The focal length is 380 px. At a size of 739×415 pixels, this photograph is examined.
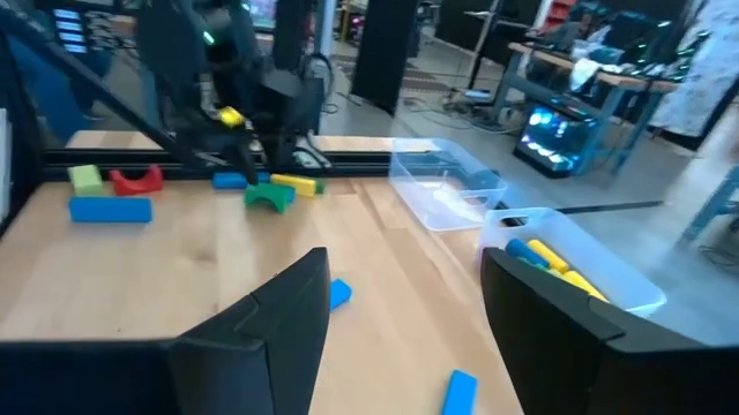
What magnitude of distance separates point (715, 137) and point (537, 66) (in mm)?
2625

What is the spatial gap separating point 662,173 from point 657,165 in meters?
0.236

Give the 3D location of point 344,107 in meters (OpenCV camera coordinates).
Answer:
(-0.235, -0.963, 3.711)

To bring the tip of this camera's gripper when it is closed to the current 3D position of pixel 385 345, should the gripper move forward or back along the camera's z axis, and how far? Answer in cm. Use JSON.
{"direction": "forward", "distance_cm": 29.7}

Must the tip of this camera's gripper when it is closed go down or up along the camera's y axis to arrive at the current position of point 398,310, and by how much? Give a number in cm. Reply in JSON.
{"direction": "down", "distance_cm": 10.9}

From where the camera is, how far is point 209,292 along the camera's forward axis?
42.5cm

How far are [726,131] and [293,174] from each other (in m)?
5.663

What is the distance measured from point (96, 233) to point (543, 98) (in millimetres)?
3592

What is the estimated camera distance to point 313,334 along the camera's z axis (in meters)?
0.086

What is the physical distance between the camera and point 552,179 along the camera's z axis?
313.4cm

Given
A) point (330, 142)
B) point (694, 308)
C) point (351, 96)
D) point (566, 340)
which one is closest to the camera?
point (566, 340)

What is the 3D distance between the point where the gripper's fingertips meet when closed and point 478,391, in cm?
33.3

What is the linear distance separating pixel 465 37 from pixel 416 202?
13.570ft

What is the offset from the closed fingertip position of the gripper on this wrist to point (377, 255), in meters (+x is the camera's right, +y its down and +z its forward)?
(0.002, 0.053, 0.425)

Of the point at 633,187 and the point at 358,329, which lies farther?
the point at 633,187

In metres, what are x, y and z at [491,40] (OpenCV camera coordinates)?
(1.295, -1.729, 3.923)

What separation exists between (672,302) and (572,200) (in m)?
1.034

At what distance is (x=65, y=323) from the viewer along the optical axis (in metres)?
0.361

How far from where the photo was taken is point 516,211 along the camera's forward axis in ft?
1.801

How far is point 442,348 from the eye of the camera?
415 mm

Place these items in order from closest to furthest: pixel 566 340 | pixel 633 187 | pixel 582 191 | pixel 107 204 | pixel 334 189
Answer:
pixel 566 340 < pixel 107 204 < pixel 334 189 < pixel 582 191 < pixel 633 187

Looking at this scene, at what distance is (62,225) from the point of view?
473 millimetres

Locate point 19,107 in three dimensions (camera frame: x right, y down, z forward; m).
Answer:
(-0.459, -0.128, 0.488)

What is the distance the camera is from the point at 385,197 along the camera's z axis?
0.676 metres

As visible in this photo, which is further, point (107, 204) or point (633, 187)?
point (633, 187)

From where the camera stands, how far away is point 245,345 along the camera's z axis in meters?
0.056

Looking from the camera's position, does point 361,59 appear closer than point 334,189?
No
